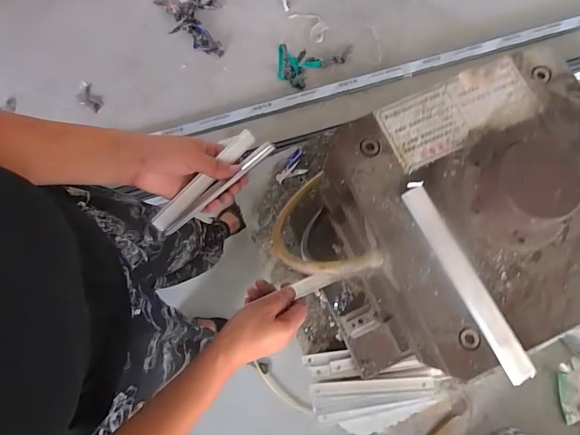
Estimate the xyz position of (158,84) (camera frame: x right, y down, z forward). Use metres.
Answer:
(-0.532, -0.540, 1.623)

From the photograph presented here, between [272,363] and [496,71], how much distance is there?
124.0cm

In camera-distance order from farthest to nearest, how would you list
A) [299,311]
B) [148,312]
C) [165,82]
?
[165,82]
[148,312]
[299,311]

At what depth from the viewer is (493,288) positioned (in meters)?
0.313

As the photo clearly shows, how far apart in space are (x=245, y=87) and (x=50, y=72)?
848 mm

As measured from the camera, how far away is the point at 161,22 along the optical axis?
65.70 inches

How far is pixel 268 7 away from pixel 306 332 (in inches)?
61.43

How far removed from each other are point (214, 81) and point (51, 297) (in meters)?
1.402

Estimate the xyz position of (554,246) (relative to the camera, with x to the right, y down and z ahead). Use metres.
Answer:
(0.214, 0.023, 0.324)

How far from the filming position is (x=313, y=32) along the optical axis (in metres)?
1.644

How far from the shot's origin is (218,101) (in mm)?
1611

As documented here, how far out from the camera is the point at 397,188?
0.328 metres

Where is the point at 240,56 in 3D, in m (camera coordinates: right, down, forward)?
(-0.206, -0.665, 1.656)

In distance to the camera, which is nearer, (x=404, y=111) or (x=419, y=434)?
(x=404, y=111)

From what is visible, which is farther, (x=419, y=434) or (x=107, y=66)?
(x=107, y=66)

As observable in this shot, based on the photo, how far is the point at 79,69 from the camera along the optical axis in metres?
1.675

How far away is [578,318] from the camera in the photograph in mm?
309

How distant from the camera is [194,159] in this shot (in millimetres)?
451

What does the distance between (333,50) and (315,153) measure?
117.8cm

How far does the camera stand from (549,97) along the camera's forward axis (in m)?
0.349

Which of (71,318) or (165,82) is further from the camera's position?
(165,82)

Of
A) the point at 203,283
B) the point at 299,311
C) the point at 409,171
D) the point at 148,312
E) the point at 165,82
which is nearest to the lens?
the point at 409,171

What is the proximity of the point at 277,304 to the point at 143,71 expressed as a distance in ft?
4.849
